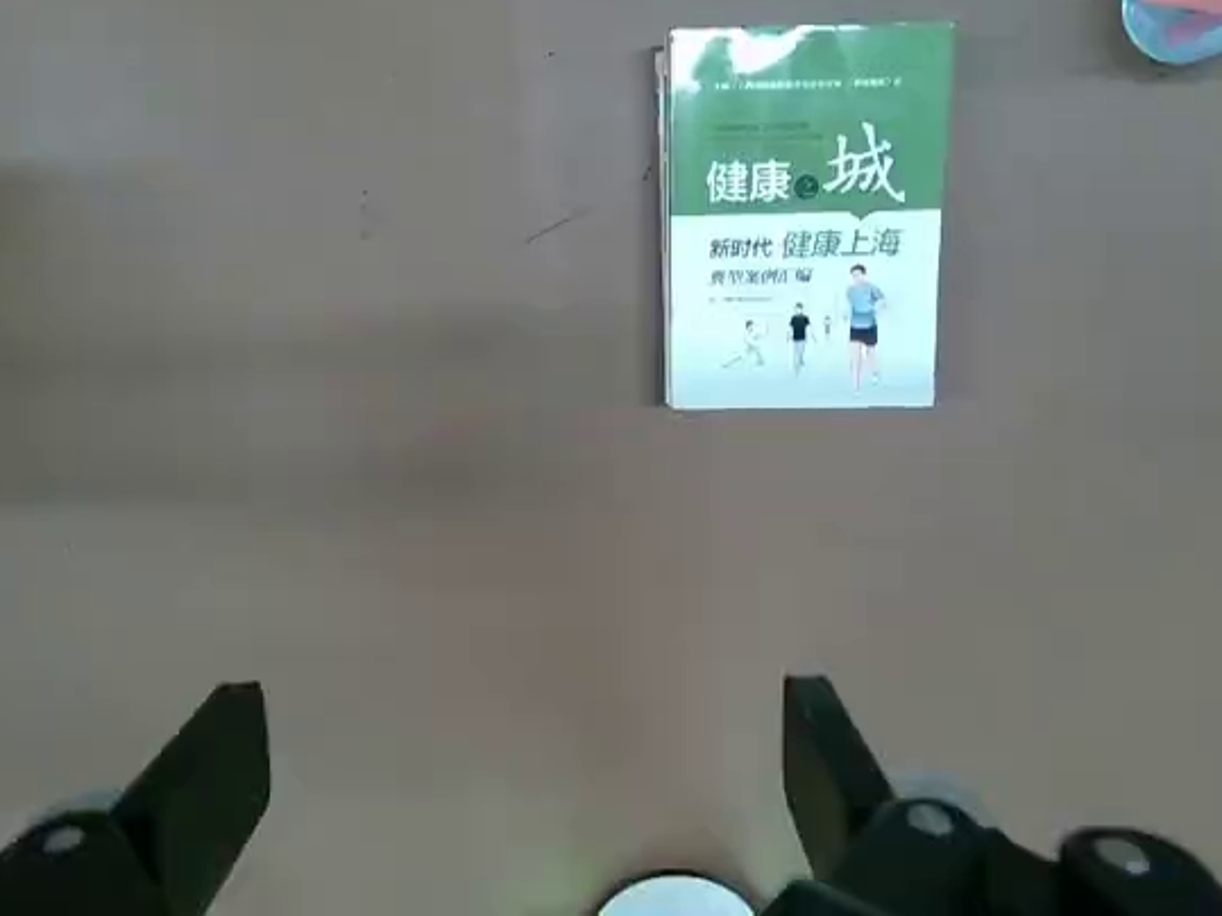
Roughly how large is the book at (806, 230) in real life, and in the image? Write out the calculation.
Real size ≈ 23.9 cm
Endpoints: (804, 29), (808, 407)
Apparent size = √((808 − 804)² + (407 − 29)²) = 378 px
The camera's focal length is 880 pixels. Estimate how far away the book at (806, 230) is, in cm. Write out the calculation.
Distance from the camera = focal length × real size ÷ apparent size = 880 × 23.9 ÷ 378 = 55.6 cm
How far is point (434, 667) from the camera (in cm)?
67.4
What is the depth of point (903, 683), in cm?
66.9
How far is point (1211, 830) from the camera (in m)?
0.690
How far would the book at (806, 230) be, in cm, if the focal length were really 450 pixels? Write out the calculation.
Distance from the camera = focal length × real size ÷ apparent size = 450 × 23.9 ÷ 378 = 28.5 cm
